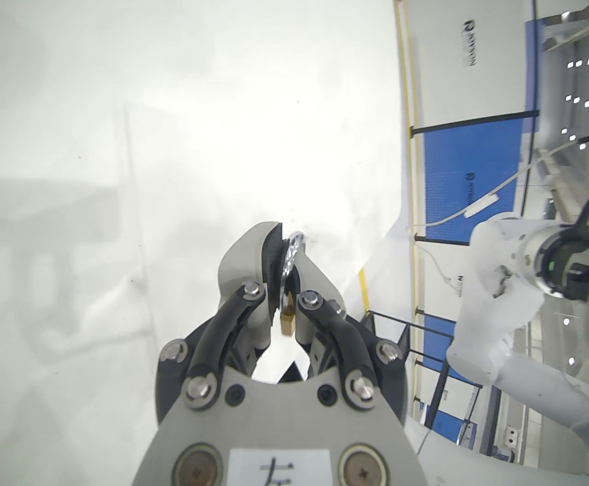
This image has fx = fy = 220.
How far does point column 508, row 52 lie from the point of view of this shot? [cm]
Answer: 167.1 cm
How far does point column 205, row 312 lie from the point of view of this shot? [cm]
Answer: 19.6 cm
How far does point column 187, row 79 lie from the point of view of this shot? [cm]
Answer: 15.5 cm
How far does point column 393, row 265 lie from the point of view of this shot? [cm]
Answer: 273.8 cm
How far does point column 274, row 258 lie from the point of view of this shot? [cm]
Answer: 11.2 cm
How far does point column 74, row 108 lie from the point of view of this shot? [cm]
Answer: 11.3 cm
